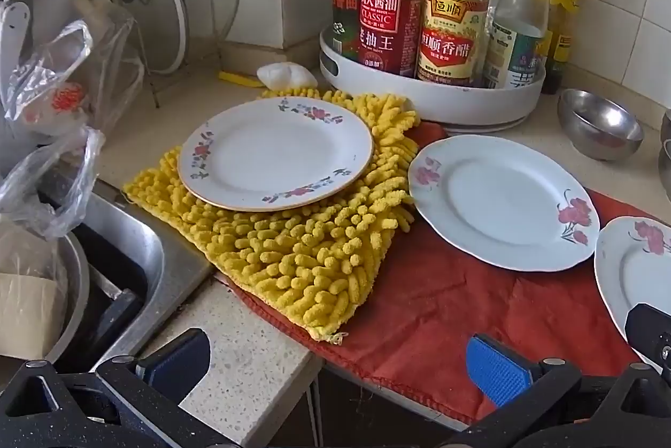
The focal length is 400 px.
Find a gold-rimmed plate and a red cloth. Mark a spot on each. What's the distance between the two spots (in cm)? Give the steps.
Gold-rimmed plate: pixel (276, 160), depth ≈ 33.6 cm
Red cloth: pixel (428, 326), depth ≈ 24.1 cm
Offset across the image ≈ 16.4 cm
Depth offset = 33.6 - 24.1 = 9.5 cm
Distance = √(offset across the image² + depth offset²) = √(16.4² + 9.5²) = 19.0 cm
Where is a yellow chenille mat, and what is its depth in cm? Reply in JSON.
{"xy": [289, 251], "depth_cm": 26.6}
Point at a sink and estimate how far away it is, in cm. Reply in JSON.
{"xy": [129, 257], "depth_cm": 29.8}
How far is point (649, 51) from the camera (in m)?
0.417
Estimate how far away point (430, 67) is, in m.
0.371
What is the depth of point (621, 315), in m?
0.226
